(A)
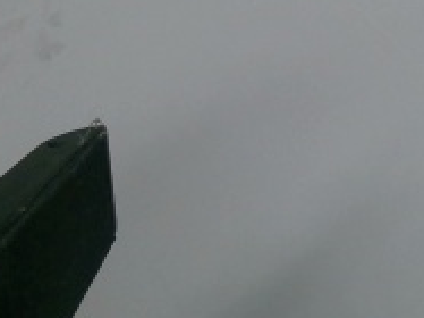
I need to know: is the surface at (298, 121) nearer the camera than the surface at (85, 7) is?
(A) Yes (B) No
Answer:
A
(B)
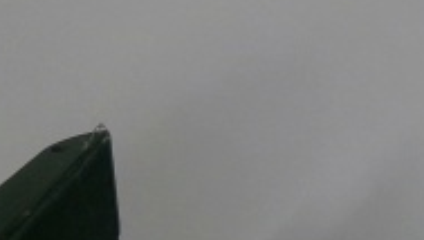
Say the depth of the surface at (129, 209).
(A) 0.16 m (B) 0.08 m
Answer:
A
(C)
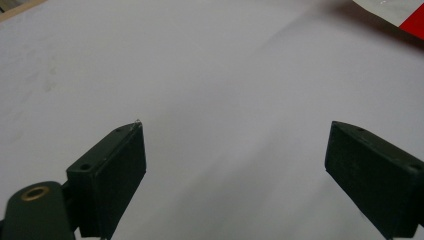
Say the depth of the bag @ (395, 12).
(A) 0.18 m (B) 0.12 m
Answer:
A
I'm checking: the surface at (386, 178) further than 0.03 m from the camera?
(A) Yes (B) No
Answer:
A
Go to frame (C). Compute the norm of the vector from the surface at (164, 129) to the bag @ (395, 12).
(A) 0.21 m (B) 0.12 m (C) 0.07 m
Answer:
A
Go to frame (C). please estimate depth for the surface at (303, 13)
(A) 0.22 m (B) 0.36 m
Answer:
A
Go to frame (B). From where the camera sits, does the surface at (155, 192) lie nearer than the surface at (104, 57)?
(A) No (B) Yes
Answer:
B
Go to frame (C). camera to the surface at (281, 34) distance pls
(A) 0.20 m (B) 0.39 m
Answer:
A
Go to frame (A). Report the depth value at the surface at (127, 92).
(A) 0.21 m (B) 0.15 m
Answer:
A
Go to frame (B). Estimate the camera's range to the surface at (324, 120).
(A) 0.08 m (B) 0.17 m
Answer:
B
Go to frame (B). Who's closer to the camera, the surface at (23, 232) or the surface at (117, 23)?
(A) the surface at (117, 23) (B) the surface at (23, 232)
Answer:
B
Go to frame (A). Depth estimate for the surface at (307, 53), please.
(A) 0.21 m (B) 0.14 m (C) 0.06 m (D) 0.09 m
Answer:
A
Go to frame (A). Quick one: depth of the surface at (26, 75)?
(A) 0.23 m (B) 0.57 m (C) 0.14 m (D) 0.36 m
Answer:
A
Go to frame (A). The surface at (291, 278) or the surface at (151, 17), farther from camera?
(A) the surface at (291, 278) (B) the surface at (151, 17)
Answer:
B
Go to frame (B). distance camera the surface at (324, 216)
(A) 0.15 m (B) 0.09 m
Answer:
A
